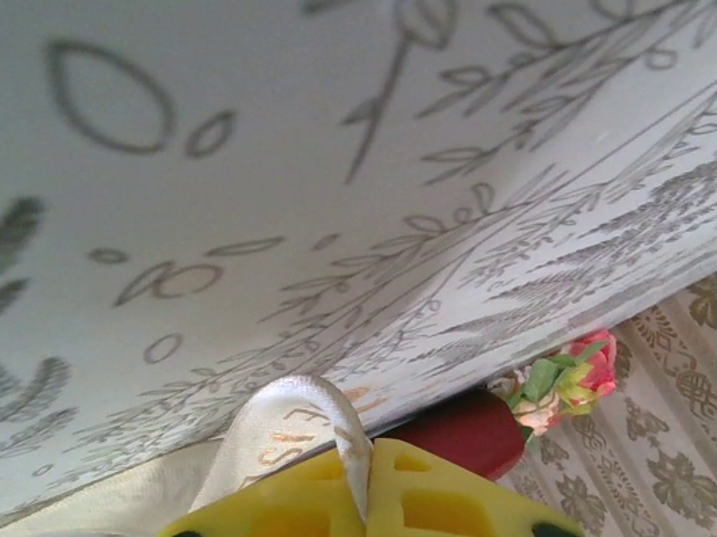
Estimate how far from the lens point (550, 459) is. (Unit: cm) 62
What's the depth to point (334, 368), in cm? 11
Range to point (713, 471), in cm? 46
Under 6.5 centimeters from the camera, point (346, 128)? yes
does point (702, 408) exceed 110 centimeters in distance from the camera no
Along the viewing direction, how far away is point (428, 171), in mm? 50
